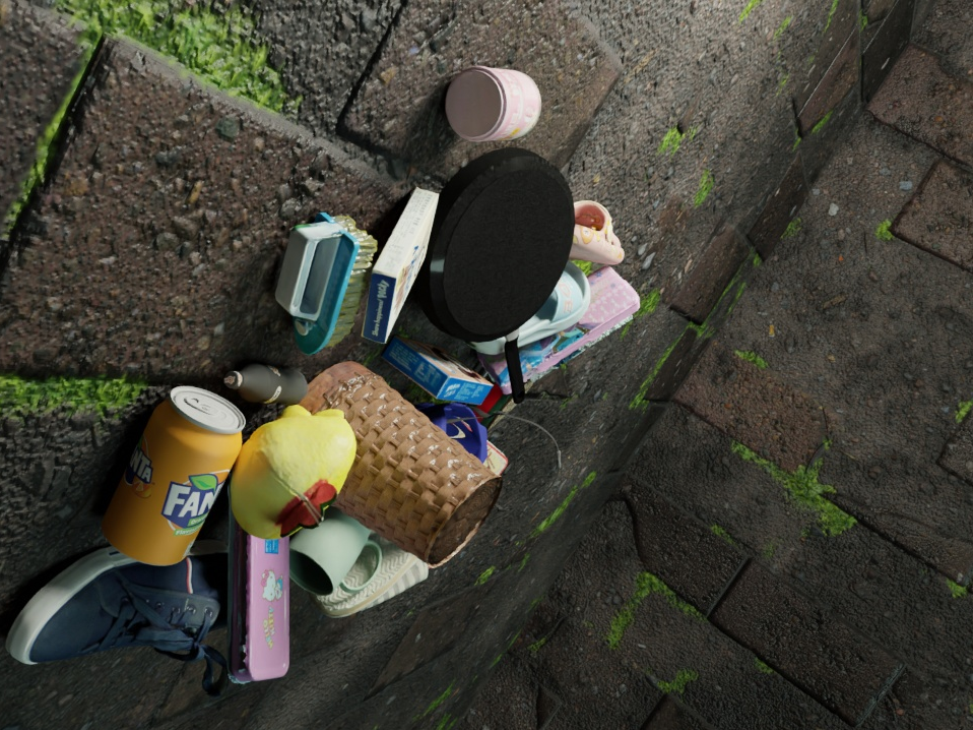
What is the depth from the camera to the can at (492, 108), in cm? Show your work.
Edges: (444, 104), (541, 104)
Real span across the line of sight ~ 9.3 cm
Span in pixels = 541 - 444 = 97 px
Focal length ~ 930 px
Depth = focal length * real span / span in pixels = 930 * 9.3 / 97 = 89.2 cm
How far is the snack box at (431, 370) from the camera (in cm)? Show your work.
Edges: (388, 343), (482, 402)
Real span across the line of sight ~ 13.5 cm
Span in pixels = sqrt((482 - 388)**2 + (402 - 343)**2) = 111 px
Depth = focal length * real span / span in pixels = 930 * 13.5 / 111 = 113.1 cm
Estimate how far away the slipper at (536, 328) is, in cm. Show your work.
Edges: (480, 353), (581, 269)
Real span across the line of sight ~ 17.1 cm
Span in pixels = sqrt((581 - 480)**2 + (353 - 269)**2) = 131 px
Depth = focal length * real span / span in pixels = 930 * 17.1 / 131 = 121.4 cm
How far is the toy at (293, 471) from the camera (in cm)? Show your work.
Edges: (290, 405), (290, 534)
Real span across the line of sight ~ 11.9 cm
Span in pixels = 534 - 405 = 129 px
Depth = focal length * real span / span in pixels = 930 * 11.9 / 129 = 85.8 cm
